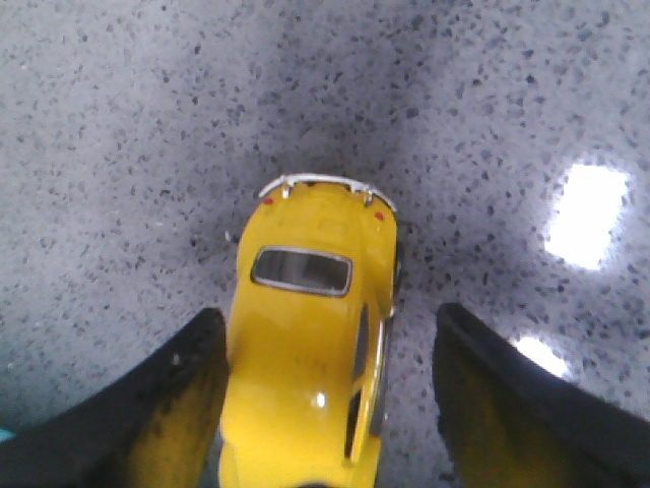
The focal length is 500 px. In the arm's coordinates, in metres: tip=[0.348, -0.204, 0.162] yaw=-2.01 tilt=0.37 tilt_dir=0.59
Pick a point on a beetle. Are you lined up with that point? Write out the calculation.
Beetle: at (310, 347)
Spot straight below the gripper: (327, 360)
Error right in the picture ≈ -0.004 m
Error up in the picture ≈ 0.002 m
Picture right, in the arm's axes = (cos(yaw), sin(yaw)) = (cos(-2.01), sin(-2.01)) = (-0.425, -0.905)
Picture up, in the arm's axes = (-sin(yaw), cos(yaw)) = (0.905, -0.425)
Move = error right × picture right + error up × picture up = -0.004 × (-0.425, -0.905) + 0.002 × (0.905, -0.425) = (0.004, 0.003) m
Target = tip + move = (0.348, -0.204) + (0.004, 0.003) = (0.352, -0.201) m
Distance to move = √(0.004² + 0.003²) = 0.005 m
Lined up (within 0.02 m)? 0.005 < 0.02, so yes
